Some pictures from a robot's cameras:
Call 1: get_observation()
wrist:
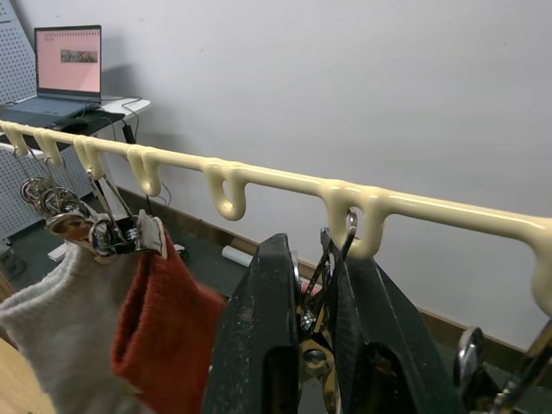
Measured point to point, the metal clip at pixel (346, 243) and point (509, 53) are 71.4 centimeters apart.
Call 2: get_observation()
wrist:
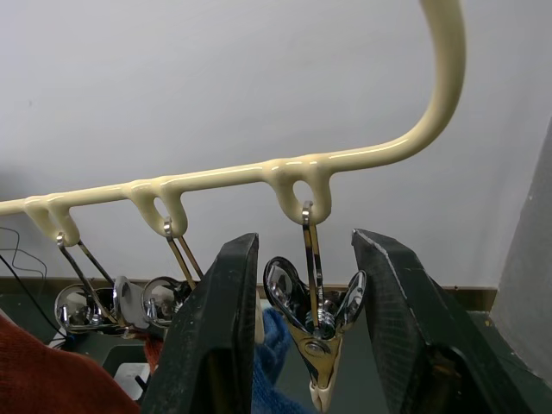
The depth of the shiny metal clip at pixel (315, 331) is 9.7 centimeters.
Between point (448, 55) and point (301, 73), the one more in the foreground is point (448, 55).
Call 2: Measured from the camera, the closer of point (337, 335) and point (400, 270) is point (400, 270).
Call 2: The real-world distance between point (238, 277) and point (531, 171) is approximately 89.4 centimeters.
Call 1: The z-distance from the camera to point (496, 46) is 60.6 centimeters.
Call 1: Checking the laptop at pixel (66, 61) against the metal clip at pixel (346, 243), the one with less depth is the metal clip.
